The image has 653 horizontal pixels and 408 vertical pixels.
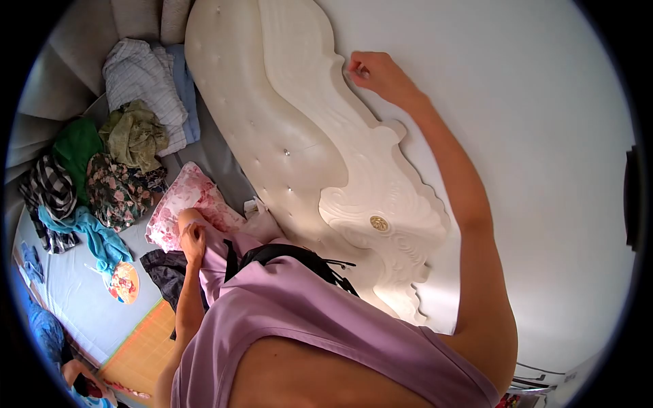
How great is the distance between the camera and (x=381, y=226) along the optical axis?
0.56 m

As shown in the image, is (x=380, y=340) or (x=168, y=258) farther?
(x=168, y=258)

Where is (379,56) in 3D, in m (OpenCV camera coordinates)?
(0.086, -0.217, 0.255)

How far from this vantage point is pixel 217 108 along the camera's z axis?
0.64 m

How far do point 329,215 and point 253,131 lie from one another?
0.37 metres

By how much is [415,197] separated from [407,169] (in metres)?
0.07

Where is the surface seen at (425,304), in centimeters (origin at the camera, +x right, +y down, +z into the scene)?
(47.0, 47.8, 77.5)

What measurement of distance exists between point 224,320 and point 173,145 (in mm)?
692

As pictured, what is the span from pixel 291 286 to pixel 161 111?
2.289 feet

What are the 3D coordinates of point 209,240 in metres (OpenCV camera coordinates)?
(-0.332, 0.123, 0.544)

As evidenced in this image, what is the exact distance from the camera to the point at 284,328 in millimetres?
208

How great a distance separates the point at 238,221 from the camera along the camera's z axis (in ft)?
2.59

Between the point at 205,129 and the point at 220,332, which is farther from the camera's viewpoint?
the point at 205,129

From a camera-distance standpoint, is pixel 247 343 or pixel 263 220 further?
pixel 263 220

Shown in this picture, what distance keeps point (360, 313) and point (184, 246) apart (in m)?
0.52

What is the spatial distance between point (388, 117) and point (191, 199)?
0.69 meters

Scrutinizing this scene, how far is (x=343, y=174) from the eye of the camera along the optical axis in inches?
20.74

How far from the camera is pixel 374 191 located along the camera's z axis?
50.1cm

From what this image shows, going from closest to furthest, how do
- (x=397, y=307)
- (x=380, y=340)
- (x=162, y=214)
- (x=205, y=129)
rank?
1. (x=380, y=340)
2. (x=162, y=214)
3. (x=205, y=129)
4. (x=397, y=307)

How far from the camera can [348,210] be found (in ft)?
2.00

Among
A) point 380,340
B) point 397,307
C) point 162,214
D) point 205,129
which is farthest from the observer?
point 397,307

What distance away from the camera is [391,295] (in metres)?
0.79

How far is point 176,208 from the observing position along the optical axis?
630 millimetres
